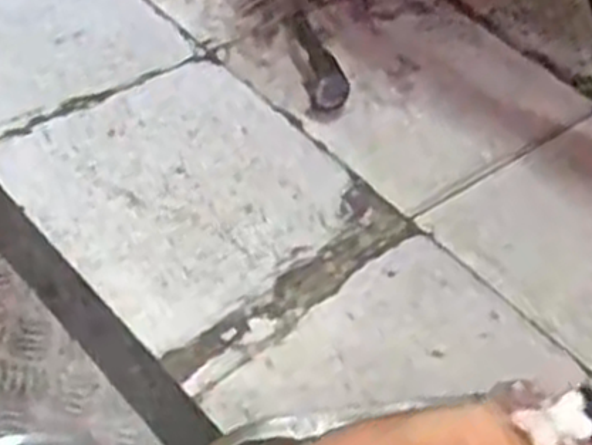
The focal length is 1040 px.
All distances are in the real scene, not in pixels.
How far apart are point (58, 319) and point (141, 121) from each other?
0.27 metres

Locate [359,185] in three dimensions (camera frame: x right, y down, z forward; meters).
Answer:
(0.060, -0.035, 0.992)

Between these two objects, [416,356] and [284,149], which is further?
[284,149]

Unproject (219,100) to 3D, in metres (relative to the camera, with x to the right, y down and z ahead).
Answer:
(-0.078, -0.124, 1.052)

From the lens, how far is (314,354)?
840mm

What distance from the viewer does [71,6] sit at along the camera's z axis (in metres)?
1.13

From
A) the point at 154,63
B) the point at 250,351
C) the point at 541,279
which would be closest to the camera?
the point at 250,351

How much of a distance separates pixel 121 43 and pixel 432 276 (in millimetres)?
425

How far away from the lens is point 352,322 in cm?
87.4

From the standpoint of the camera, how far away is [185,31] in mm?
1122

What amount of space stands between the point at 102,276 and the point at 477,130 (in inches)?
16.79

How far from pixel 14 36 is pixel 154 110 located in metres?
0.18

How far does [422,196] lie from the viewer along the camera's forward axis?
0.98m

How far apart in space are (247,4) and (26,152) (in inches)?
13.47

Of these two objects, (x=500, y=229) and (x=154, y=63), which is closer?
(x=500, y=229)

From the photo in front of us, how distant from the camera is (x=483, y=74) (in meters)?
1.14

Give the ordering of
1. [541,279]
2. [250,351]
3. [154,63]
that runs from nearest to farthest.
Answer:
[250,351]
[541,279]
[154,63]

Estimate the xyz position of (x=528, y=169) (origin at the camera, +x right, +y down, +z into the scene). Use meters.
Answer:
(0.226, -0.051, 1.029)

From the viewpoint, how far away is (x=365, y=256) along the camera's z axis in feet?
3.03

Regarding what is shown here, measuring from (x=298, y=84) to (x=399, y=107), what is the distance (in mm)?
106

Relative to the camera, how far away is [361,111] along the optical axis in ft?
3.50

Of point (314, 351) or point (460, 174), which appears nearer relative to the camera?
point (314, 351)

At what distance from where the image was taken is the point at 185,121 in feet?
3.36
